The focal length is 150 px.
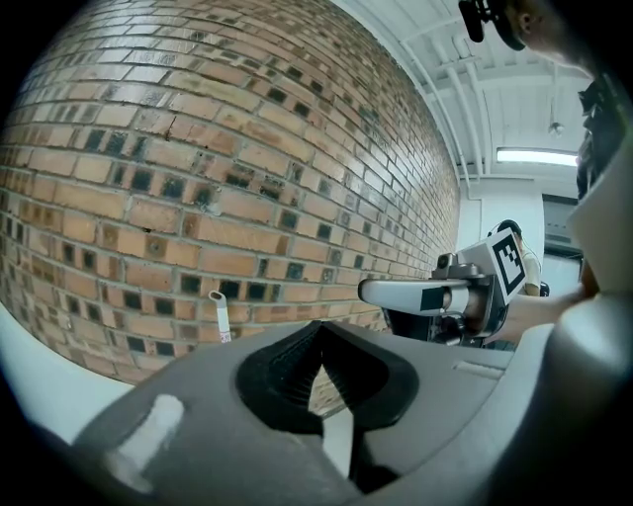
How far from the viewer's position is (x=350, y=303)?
1.748ft

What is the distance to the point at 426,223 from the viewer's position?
0.883m

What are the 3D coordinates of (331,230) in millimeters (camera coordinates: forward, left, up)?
(428, -37, 51)

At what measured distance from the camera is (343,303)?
0.510 meters

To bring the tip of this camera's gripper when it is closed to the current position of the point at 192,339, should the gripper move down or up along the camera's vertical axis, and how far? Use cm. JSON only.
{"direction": "down", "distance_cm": 15.8}

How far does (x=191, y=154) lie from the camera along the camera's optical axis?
0.682ft

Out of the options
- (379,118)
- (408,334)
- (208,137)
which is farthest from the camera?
(379,118)

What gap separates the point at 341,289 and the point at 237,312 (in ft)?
1.057

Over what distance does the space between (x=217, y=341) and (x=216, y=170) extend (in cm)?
38.6

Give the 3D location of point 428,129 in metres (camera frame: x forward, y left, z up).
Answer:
(0.829, -0.864, 0.937)

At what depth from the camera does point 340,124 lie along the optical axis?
38.5cm

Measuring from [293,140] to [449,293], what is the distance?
0.415m

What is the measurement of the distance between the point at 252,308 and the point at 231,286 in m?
0.078

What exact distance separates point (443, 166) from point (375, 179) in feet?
4.185

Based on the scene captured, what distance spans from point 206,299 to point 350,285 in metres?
0.432

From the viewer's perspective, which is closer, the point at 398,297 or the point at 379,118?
the point at 398,297

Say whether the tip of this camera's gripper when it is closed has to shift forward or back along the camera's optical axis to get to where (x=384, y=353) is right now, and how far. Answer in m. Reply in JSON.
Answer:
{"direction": "back", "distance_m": 0.050}

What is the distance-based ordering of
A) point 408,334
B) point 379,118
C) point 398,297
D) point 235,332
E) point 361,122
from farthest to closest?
point 379,118 > point 361,122 > point 235,332 > point 408,334 > point 398,297

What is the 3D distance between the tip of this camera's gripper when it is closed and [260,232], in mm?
264

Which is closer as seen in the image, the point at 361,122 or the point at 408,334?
the point at 408,334

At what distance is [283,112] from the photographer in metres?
0.288

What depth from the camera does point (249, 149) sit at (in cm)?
27.0

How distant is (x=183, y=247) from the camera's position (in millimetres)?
232

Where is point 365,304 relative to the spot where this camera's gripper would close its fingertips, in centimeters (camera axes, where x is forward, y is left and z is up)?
(48.1, -18.7, -18.4)

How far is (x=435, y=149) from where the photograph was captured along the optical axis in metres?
0.925

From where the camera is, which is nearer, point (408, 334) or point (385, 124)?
point (408, 334)

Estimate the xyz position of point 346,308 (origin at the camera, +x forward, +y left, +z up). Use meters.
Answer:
(0.524, -0.102, -0.223)
